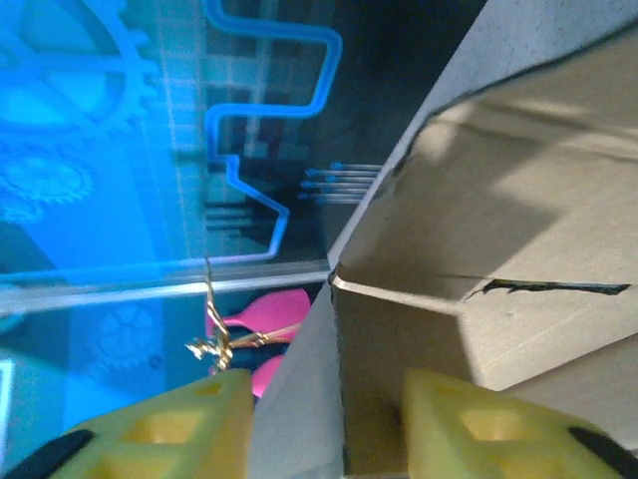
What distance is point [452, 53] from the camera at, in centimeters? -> about 47.1 centimeters
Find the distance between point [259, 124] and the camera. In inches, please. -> about 20.8 inches
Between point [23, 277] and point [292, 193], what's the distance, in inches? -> about 23.5 inches
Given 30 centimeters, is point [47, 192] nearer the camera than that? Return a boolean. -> false
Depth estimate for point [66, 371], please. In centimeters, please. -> about 81.1 centimeters
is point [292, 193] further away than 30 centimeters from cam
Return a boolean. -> true
